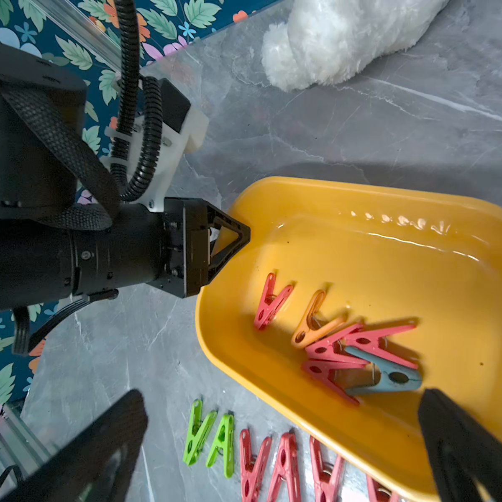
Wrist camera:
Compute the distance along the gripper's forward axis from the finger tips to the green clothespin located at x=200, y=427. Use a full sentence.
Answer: Along the tool axis, the green clothespin located at x=200, y=427 sits beyond the tool tip by 12.2 cm.
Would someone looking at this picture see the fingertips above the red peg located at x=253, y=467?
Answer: Yep.
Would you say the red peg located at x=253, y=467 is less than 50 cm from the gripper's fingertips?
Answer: Yep.
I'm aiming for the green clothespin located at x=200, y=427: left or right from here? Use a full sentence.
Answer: With the gripper as reference, the green clothespin located at x=200, y=427 sits to the left.
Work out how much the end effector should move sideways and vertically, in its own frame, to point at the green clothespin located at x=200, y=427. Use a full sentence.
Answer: Aligning the claw with the green clothespin located at x=200, y=427 in the tool frame takes 7.8 cm to the left and 20.4 cm down.
